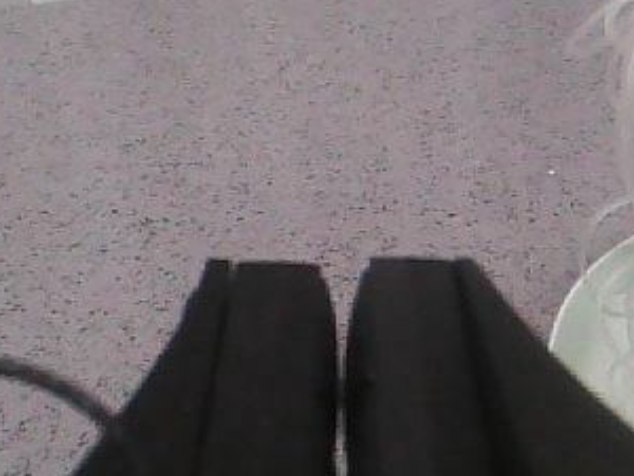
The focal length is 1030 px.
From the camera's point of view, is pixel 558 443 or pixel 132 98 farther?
pixel 132 98

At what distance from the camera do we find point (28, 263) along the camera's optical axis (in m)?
0.427

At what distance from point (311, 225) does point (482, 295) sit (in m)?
0.324

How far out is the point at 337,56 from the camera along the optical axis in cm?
55.3

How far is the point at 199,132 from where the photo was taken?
499mm

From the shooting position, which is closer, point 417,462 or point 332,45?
point 417,462

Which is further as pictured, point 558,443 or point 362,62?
point 362,62

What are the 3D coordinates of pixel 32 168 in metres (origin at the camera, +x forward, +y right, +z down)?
(0.485, -0.132, -0.033)

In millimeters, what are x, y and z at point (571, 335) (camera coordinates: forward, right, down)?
(342, 83, 31)

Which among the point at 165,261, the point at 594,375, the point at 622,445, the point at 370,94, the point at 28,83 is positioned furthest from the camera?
the point at 28,83

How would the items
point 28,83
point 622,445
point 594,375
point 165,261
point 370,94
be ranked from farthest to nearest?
point 28,83, point 370,94, point 165,261, point 594,375, point 622,445

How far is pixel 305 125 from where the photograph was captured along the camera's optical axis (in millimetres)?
497

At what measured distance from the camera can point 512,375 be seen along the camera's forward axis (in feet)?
0.295

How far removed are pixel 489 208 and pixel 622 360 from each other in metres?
0.101

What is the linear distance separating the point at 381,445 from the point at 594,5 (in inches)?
21.04

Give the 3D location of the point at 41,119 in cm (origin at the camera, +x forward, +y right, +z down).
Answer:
(52.4, -13.9, -6.0)

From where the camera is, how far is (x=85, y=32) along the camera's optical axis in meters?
0.604

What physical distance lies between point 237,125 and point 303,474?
0.426 metres

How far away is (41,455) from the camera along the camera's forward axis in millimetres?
345

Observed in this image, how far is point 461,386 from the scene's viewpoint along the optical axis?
3.83 inches

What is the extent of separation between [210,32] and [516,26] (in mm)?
175

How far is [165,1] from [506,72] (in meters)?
0.229

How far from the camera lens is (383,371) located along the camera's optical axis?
3.91 inches
